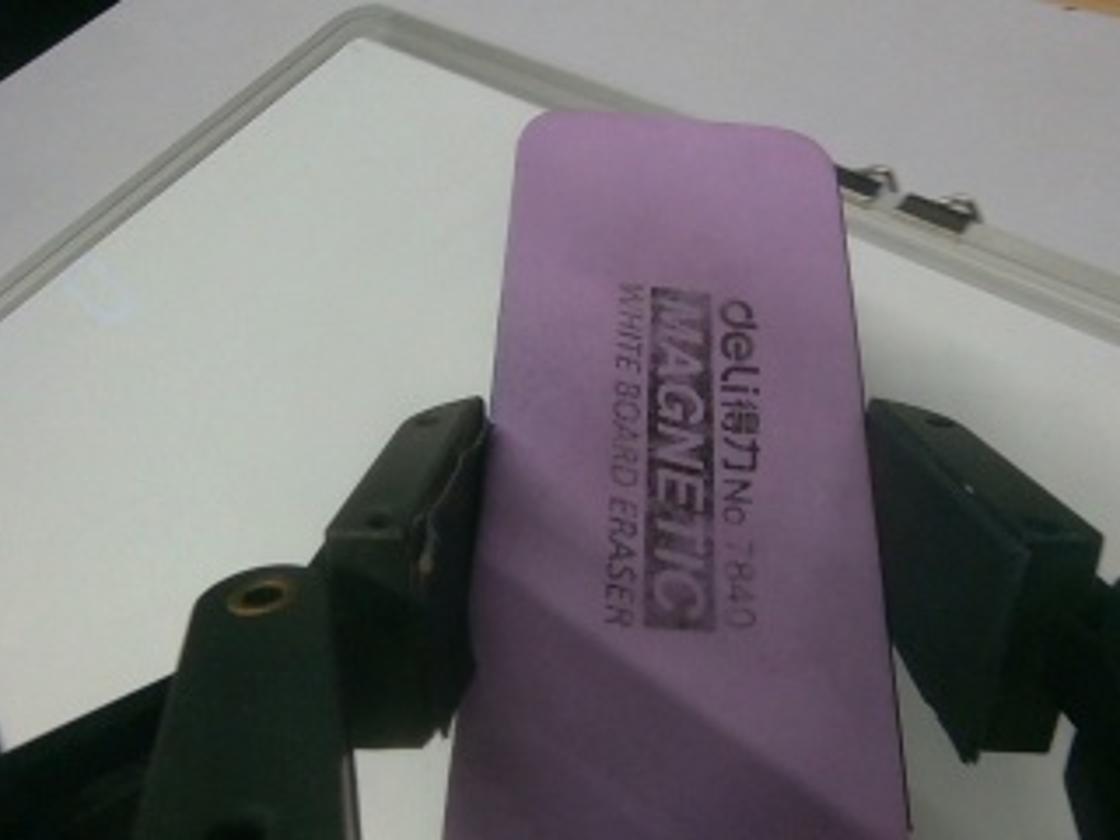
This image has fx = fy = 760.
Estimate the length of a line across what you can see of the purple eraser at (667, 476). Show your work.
Actual size ≈ 4.6 cm
Opposite edges: (488, 476), (866, 476)
Apparent size = 866 − 488 = 378 px
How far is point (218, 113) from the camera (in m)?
0.29
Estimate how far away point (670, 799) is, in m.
0.08
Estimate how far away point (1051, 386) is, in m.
0.17
